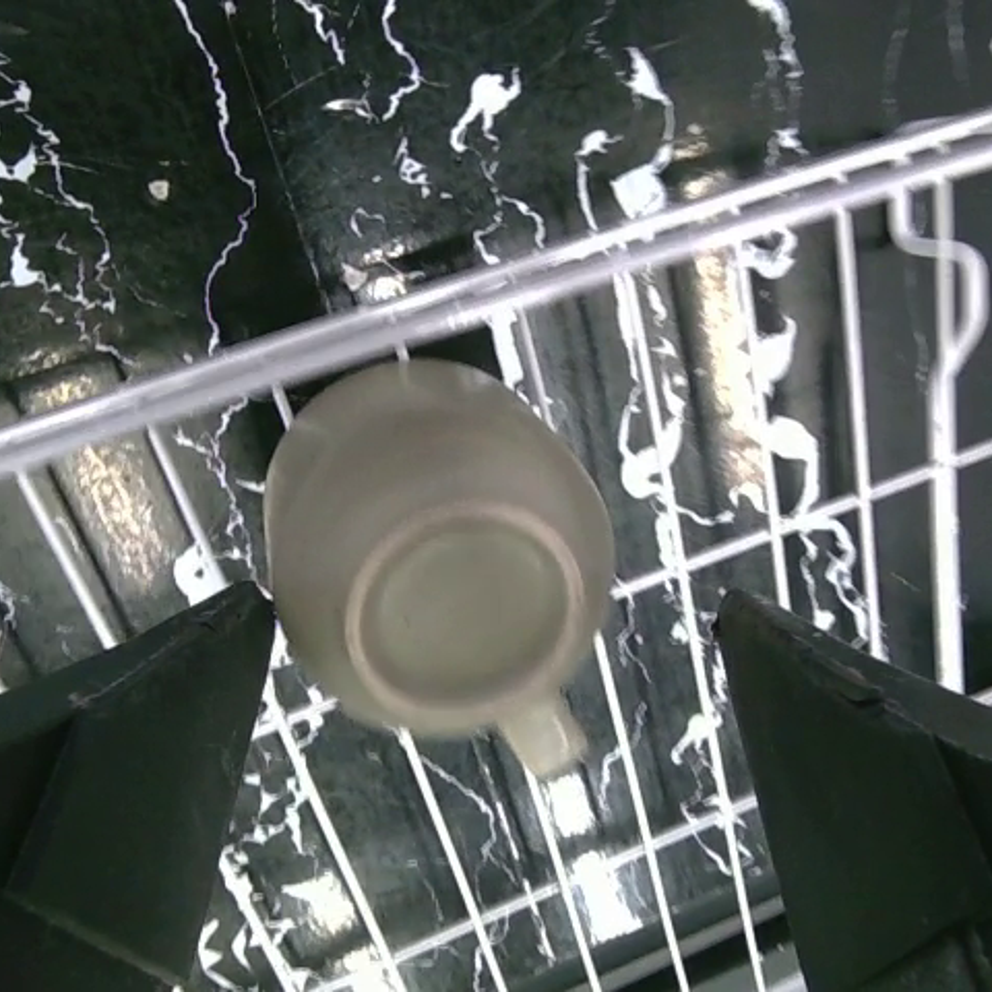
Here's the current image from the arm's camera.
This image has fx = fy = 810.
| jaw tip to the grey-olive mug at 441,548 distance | 0.03 meters |
